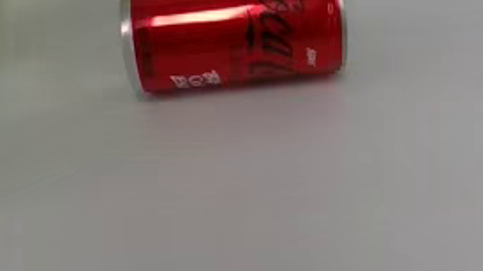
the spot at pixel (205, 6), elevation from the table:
4.9 cm
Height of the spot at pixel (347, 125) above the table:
0.0 cm
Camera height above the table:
20.8 cm
